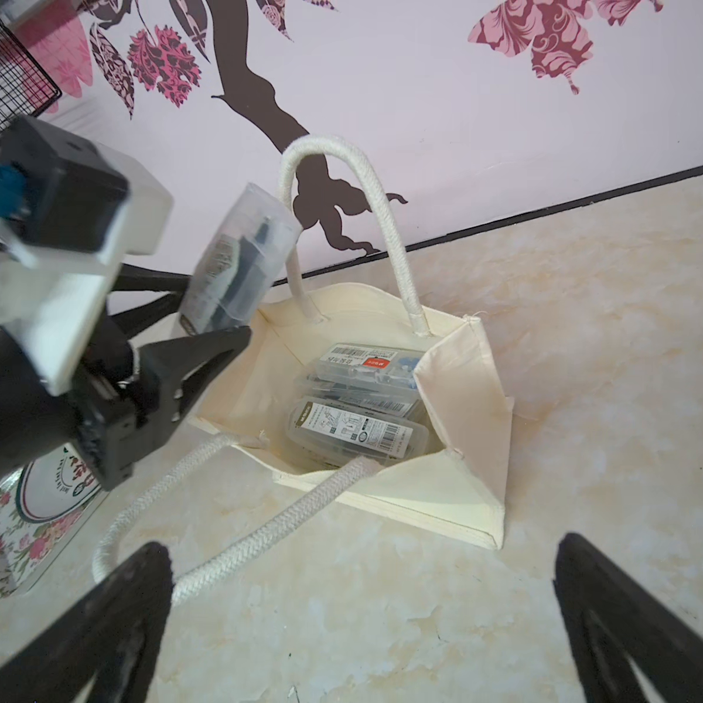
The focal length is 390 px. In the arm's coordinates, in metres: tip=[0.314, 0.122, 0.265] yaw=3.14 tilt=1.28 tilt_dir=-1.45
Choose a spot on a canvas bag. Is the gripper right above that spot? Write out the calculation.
Canvas bag: pixel (355, 318)
Going straight down, the gripper lands at: (512, 693)
Offset right in the image ≈ -0.060 m
Offset up in the image ≈ 0.234 m
Image right, in the arm's axes = (cos(yaw), sin(yaw)) = (cos(3.14), sin(3.14)) = (-1.000, 0.002)
Image up, in the arm's axes = (-sin(yaw), cos(yaw)) = (-0.002, -1.000)
Move = offset right * image right + offset up * image up = -0.060 * (-1.000, 0.002) + 0.234 * (-0.002, -1.000) = (0.060, -0.234) m
Target = tip + move = (0.314, 0.122) + (0.060, -0.234) = (0.374, -0.112) m
Length of the move = sqrt(0.060^2 + (-0.234)^2) = 0.242 m
Lined up (within 0.02 m)? 0.242 >= 0.02, so no
